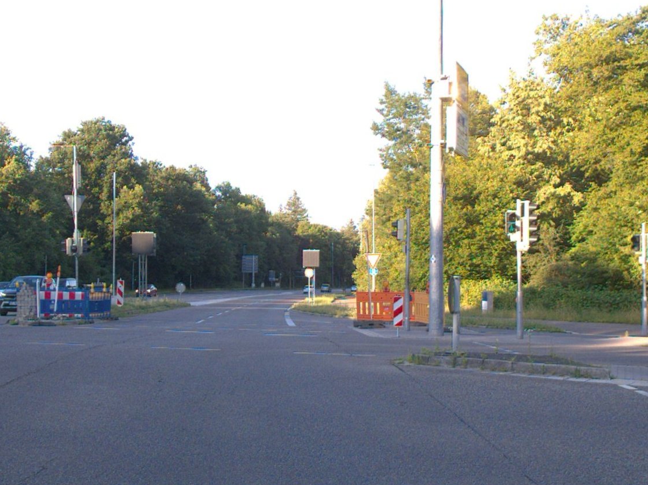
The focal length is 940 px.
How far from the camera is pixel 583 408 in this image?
33.8ft

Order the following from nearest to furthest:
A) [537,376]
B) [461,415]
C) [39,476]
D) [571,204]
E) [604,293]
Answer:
[39,476], [461,415], [537,376], [604,293], [571,204]

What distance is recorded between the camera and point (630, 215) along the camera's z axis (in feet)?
134

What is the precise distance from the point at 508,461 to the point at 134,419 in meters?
3.82

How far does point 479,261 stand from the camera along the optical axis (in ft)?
167

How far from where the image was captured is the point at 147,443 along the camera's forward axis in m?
8.03

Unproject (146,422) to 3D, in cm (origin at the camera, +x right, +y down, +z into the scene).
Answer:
(-177, 172, 925)

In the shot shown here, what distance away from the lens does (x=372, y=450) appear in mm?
7789

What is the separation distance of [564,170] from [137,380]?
52.6 metres

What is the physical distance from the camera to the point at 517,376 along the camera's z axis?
13570mm

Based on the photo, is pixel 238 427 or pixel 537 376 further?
pixel 537 376

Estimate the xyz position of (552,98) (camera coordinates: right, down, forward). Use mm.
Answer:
(14001, -8430, 58276)

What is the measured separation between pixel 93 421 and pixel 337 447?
8.89 ft

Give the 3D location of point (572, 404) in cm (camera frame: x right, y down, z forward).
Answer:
(278, 174, 1060)

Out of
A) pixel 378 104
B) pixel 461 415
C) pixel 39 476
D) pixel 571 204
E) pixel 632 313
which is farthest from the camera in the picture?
pixel 378 104

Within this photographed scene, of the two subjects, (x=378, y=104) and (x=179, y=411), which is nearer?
(x=179, y=411)

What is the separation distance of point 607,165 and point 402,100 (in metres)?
23.5

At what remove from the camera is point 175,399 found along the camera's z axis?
10.7 metres

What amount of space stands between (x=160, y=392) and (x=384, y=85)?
211ft

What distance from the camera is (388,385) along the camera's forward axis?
12.2 metres

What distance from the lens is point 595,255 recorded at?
139 ft

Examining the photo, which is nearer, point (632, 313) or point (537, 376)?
point (537, 376)

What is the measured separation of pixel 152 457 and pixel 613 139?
43734mm
